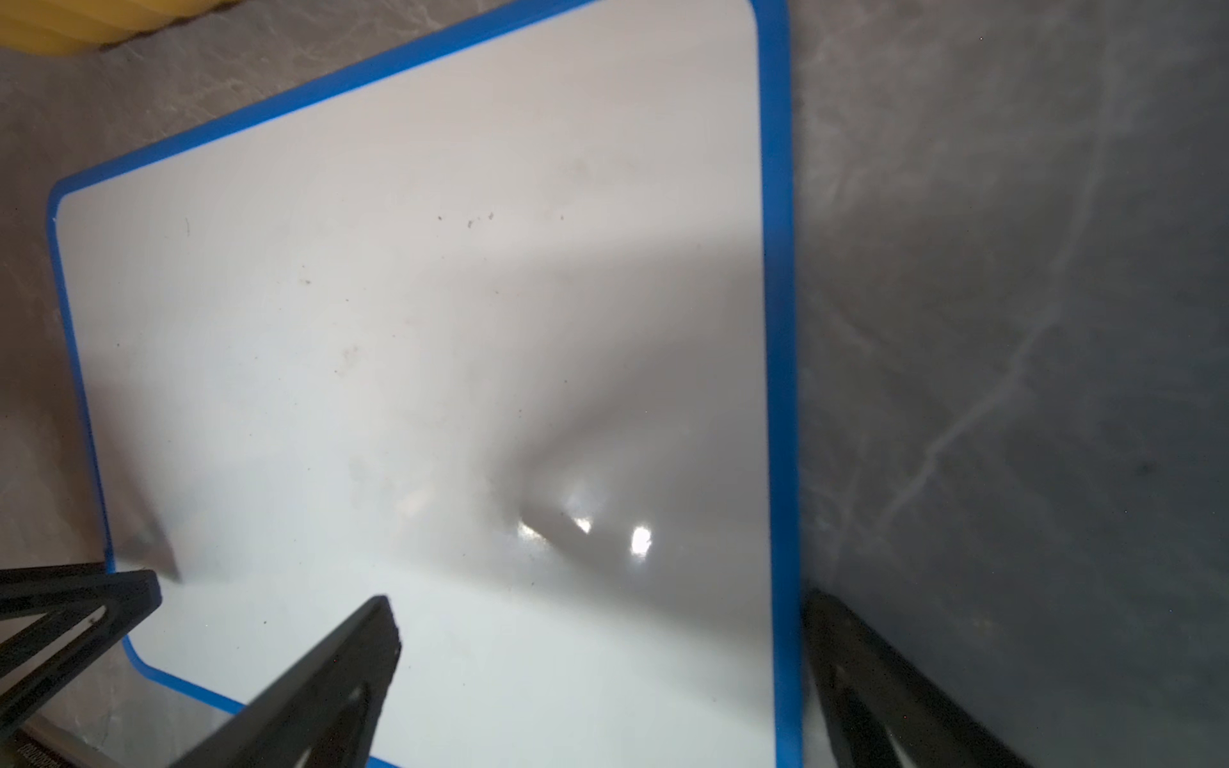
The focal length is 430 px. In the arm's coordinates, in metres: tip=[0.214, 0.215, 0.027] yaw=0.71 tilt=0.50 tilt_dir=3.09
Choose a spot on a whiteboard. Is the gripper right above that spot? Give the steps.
Whiteboard: at (433, 345)
Spot straight below the gripper: (635, 571)
Gap right in the image ≈ -0.063 m
Gap up in the image ≈ 0.054 m
Image right, in the arm's axes = (cos(yaw), sin(yaw)) = (cos(0.71), sin(0.71)) = (0.758, 0.652)
Image up, in the arm's axes = (-sin(yaw), cos(yaw)) = (-0.652, 0.758)
Move = gap right × image right + gap up × image up = -0.063 × (0.758, 0.652) + 0.054 × (-0.652, 0.758) = (-0.083, 0.000) m
Target = tip + move = (0.214, 0.215) + (-0.083, 0.000) = (0.131, 0.215) m
Length of the move = √((-0.083)² + 0.000²) = 0.083 m
Lined up (within 0.02 m)? 0.083 ≥ 0.02, so no
